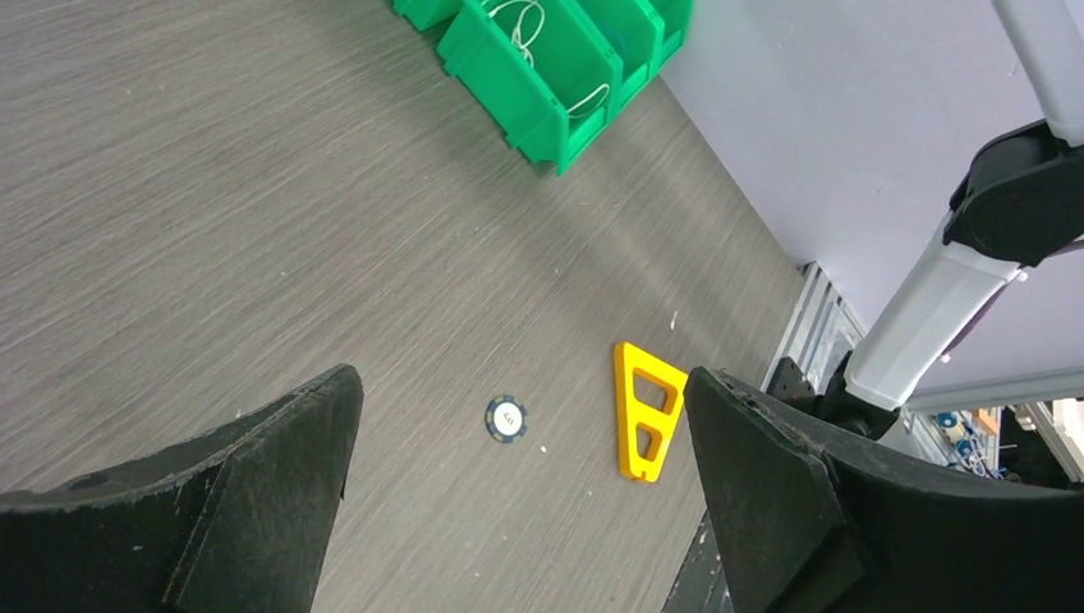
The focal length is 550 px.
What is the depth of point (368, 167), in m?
0.46
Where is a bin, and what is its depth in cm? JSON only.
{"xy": [528, 95], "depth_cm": 50.8}
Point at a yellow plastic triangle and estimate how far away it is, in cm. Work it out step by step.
Position in the image: (634, 363)
Edges: (650, 354), (650, 482)
Size in pixels = 482 − 354 = 128 px
Real size ≈ 12.6 cm
Distance = focal length × real size / size in pixels = 550 × 12.6 / 128 = 54.1 cm
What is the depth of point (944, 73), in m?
0.64
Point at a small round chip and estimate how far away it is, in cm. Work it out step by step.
Position in the image: (506, 414)
Edges: (506, 395), (506, 443)
Size in pixels = 443 − 395 = 48 px
Real size ≈ 4.0 cm
Distance = focal length × real size / size in pixels = 550 × 4.0 / 48 = 45.8 cm
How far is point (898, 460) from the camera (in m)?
0.08
